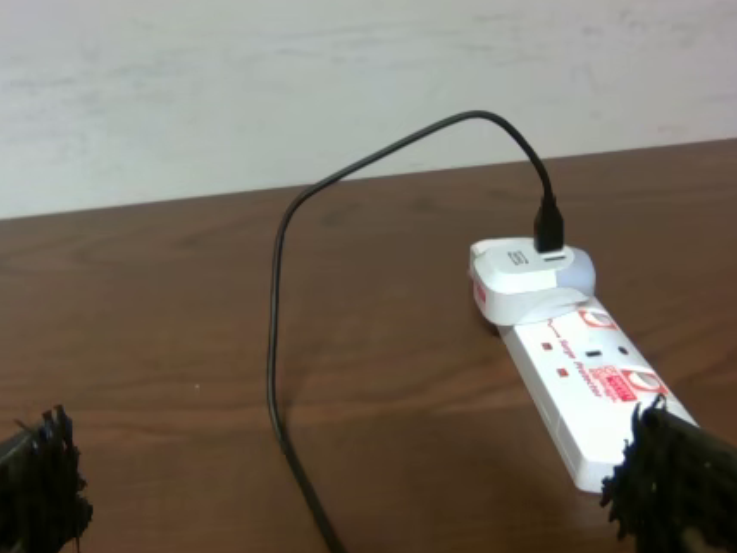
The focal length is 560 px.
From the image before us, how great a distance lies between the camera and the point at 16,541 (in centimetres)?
7.8

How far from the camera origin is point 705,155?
1.990ft

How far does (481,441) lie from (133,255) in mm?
363

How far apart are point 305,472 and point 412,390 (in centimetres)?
8.3

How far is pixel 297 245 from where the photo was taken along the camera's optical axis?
1.642 ft

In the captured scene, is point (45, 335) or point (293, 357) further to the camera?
point (45, 335)

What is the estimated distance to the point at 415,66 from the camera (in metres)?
0.567

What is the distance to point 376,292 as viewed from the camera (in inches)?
16.89

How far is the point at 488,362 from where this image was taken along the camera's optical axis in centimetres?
35.4

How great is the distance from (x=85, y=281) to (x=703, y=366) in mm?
468

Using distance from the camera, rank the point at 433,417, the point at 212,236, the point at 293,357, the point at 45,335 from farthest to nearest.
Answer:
the point at 212,236 > the point at 45,335 > the point at 293,357 > the point at 433,417

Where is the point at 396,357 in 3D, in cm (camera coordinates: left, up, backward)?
(-1.8, -5.2, -36.4)

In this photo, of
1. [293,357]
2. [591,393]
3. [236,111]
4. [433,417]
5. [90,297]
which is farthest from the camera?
[236,111]

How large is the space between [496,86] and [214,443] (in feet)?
1.503

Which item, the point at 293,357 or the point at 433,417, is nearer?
the point at 433,417

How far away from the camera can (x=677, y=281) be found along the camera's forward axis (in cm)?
41.8

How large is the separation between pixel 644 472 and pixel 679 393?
0.878 feet

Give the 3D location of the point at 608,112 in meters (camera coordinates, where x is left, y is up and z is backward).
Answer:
(-0.258, 0.177, -0.614)

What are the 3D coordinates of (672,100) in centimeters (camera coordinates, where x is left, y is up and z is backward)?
(-32.6, 18.9, -61.4)

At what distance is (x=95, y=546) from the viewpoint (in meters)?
0.262

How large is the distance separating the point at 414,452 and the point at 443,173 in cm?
37.8

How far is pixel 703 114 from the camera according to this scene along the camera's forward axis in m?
0.626
